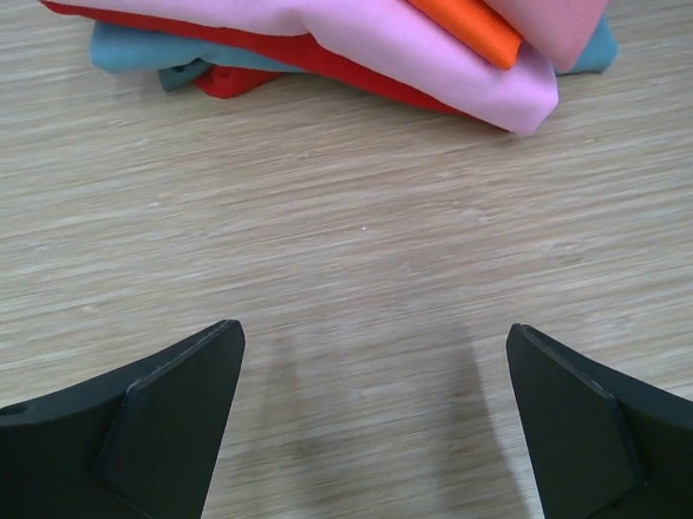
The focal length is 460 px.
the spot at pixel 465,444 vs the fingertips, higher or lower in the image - lower
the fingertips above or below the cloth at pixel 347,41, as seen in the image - below
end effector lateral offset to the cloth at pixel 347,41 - left: 1 centimeter
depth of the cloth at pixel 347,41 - 18 centimeters
